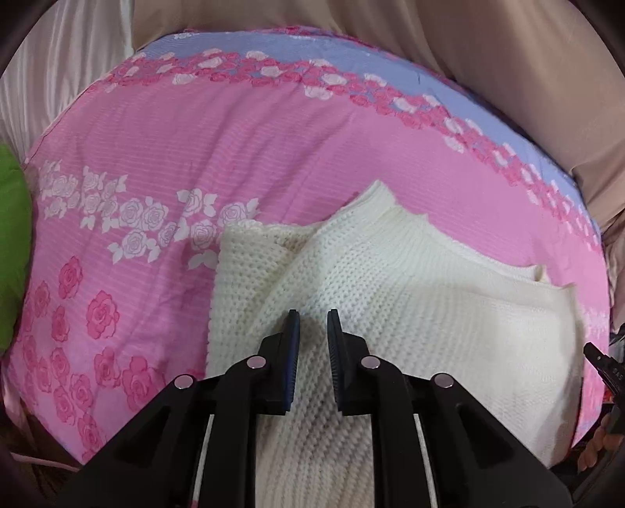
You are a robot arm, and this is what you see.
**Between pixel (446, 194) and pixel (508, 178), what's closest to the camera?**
pixel (446, 194)

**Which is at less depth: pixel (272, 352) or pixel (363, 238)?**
pixel (272, 352)

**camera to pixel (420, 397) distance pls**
~6.6cm

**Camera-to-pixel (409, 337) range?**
~11.7cm

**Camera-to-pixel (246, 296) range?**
~11.6cm

